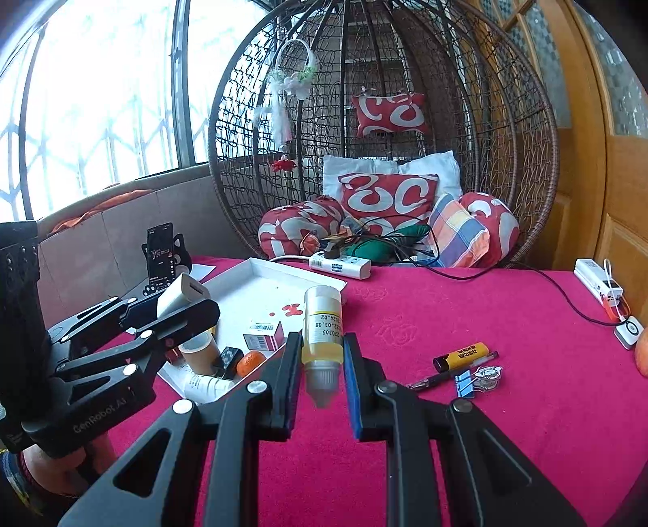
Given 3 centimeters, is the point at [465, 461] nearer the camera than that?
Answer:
No.
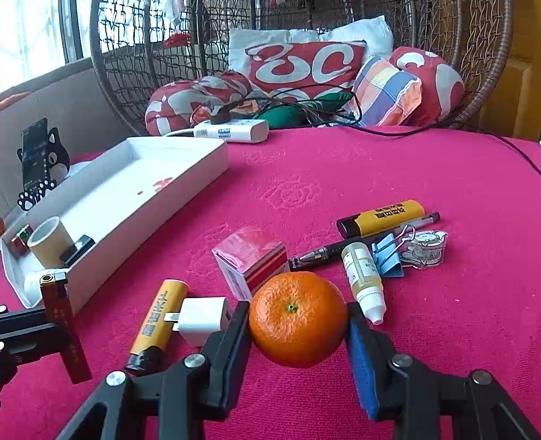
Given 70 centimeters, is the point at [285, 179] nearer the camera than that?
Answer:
Yes.
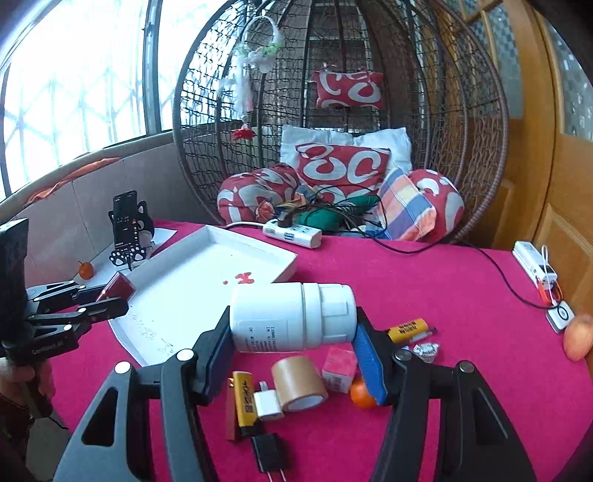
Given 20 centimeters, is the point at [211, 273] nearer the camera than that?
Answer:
No.
